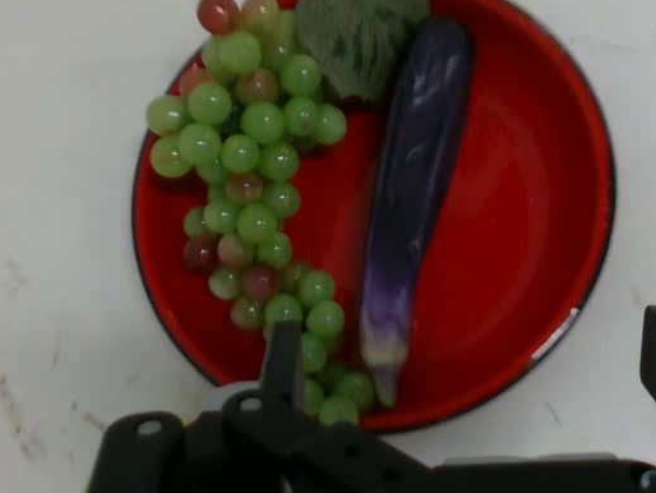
1. Estimate how far from the lens the spot at (281,15) is.
(1) 0.400 metres (2) 0.222 metres
1
2. Estimate how far from the lens the spot at (207,242) is.
(1) 0.191 metres (2) 0.390 metres (3) 0.094 metres
2
3. Estimate how far from the lens the spot at (548,225) is.
(1) 0.193 metres (2) 0.047 metres (3) 0.391 metres (4) 0.095 metres
3
